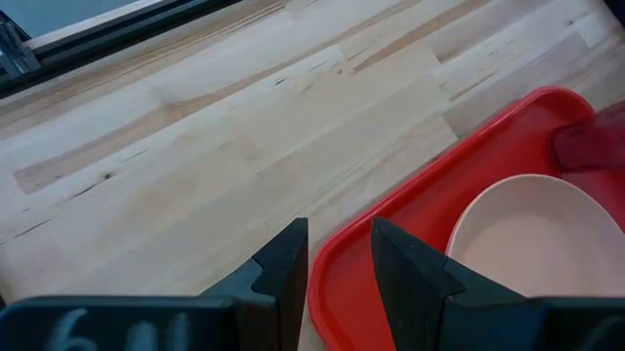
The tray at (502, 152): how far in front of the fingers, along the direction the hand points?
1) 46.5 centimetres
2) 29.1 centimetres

2)

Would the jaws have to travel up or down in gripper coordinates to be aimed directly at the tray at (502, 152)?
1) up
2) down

2)

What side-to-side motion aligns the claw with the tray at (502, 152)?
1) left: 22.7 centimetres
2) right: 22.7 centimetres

2)

